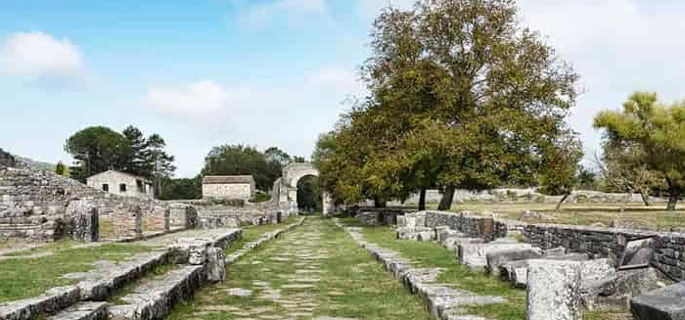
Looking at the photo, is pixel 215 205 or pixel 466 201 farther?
pixel 466 201

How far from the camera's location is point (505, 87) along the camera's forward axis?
2824 centimetres

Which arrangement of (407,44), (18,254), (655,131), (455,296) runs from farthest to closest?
(655,131), (407,44), (18,254), (455,296)

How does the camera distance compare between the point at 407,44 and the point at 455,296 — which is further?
the point at 407,44

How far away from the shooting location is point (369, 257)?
48.9ft

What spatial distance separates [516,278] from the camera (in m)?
8.51

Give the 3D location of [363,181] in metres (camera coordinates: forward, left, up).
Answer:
(28.18, -0.81, -0.84)

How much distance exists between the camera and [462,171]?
26.8 m

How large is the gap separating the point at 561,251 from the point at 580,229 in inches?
76.1

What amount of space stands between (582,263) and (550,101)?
21.1m

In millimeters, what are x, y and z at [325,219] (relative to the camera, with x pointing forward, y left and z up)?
(48973, 1164, -4042)

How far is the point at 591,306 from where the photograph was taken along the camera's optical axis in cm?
692

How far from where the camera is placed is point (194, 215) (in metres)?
24.5

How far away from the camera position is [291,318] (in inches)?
294

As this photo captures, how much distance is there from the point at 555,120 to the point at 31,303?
25.3 m

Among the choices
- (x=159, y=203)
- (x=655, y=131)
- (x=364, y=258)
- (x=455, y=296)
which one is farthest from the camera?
(x=655, y=131)

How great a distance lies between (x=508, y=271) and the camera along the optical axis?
904cm

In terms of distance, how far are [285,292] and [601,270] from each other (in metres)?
3.90

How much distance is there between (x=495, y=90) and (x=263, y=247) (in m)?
13.9

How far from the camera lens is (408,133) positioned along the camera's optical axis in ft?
88.2

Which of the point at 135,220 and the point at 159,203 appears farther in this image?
the point at 159,203

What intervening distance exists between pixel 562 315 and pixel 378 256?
365 inches

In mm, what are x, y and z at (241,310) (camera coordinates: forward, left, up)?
(7927, 1118, -1664)
